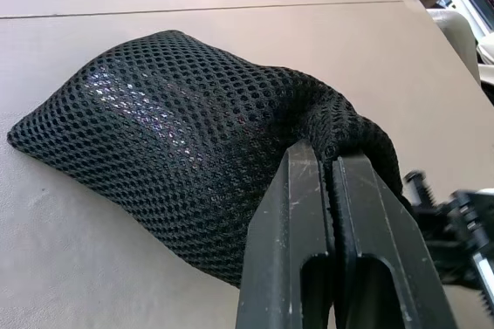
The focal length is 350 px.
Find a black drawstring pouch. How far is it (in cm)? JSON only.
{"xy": [174, 153], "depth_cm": 12.0}
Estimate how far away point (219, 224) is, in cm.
11.4
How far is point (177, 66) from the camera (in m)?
0.134
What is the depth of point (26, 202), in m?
0.145
